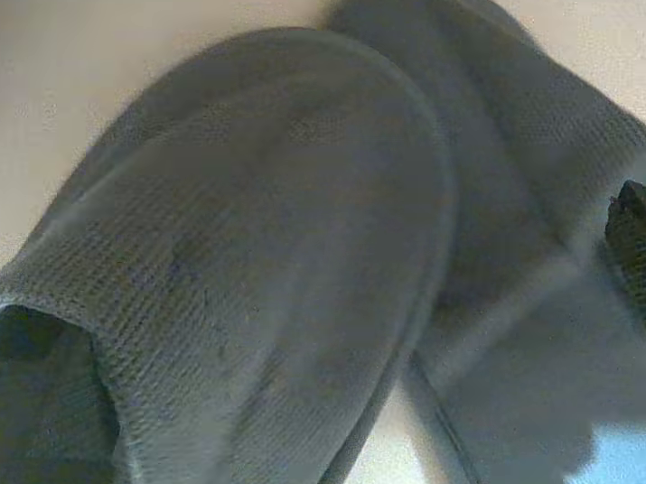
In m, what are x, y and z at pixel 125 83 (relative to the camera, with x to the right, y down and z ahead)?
(-0.077, -0.062, 0.228)

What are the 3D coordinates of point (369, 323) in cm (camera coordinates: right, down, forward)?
(1.3, 2.2, 16.2)

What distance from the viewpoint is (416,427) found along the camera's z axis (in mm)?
180

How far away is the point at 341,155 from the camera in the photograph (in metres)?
0.165

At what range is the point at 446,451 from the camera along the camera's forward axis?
173mm

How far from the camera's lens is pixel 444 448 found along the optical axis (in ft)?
0.572

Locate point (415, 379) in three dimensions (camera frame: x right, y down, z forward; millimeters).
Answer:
(28, 41, 176)

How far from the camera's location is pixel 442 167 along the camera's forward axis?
0.179m

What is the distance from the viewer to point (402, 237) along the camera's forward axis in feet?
0.559

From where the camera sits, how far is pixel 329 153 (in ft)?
0.533

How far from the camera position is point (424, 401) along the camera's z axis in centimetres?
17.6

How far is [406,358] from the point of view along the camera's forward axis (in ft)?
0.571
